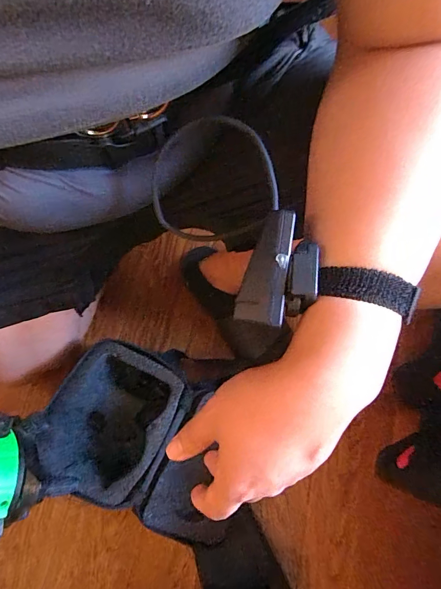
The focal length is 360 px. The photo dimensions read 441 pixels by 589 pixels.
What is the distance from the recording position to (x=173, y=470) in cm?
46.4

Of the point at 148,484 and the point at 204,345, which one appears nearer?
the point at 148,484

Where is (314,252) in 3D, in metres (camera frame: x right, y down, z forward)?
(0.053, -0.024, 0.201)

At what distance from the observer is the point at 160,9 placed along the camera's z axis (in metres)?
0.15

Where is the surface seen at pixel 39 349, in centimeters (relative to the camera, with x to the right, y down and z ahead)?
(-25.5, 7.7, 50.3)

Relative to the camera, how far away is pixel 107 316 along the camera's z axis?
649mm

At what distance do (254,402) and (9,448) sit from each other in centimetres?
27.0

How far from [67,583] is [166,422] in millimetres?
323

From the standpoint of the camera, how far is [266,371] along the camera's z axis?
0.21m

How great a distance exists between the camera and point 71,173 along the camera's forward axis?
29.5cm

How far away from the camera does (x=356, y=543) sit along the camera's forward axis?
54.5 cm

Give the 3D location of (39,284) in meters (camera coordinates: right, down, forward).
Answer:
(-0.234, -0.013, 0.463)

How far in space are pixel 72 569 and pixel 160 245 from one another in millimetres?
553

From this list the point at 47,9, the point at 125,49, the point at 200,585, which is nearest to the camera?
the point at 47,9

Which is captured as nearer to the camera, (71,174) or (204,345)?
(71,174)

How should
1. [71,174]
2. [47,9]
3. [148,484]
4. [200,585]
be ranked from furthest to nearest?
[200,585], [148,484], [71,174], [47,9]

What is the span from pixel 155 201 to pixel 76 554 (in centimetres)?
57.9

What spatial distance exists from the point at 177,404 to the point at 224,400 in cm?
28.1

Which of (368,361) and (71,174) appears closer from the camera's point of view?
(368,361)

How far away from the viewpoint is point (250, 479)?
0.21 metres

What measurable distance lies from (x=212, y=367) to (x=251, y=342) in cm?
7.9

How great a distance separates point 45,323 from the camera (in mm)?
480

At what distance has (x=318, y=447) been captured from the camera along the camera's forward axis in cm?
20.6
